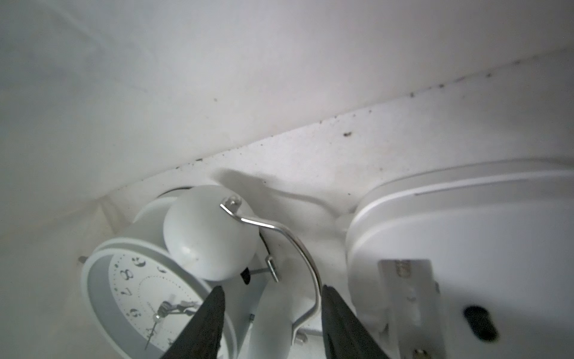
lateral offset of the white alarm clock at (x=140, y=288) from the gripper fingers? In centimetres, please.
8.9 left

How much reach is still needed along the approach axis to get level with the white alarm clock at (x=140, y=288)? In centimetres, please.
2.3

